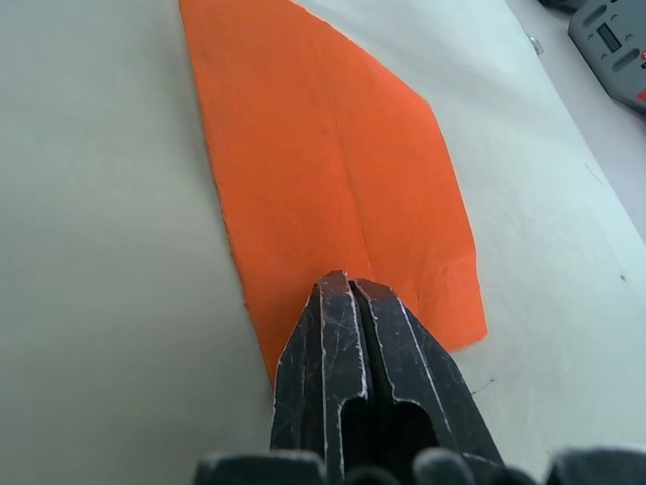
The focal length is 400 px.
Operator: Estimate the distance that separates the point at (368,81) and the point at (499,157).
[a] 259 mm
[b] 181 mm
[c] 89 mm
[d] 127 mm
Robot: c
Operator: At what distance from the camera does the point at (310,179) appear?
[a] 398 mm
[b] 115 mm
[c] 62 mm
[d] 214 mm
Robot: b
Operator: Along the viewing direction, how far away is the point at (433,76)?
[a] 289 mm
[b] 193 mm
Robot: b
Operator: I'd like to know which is nearer the camera: the point at (499,157) or the point at (283,82).
[a] the point at (499,157)
[b] the point at (283,82)
Robot: b
Operator: Which one is closer up, the point at (368,81) or the point at (205,304)?
[a] the point at (368,81)
[b] the point at (205,304)
Robot: b
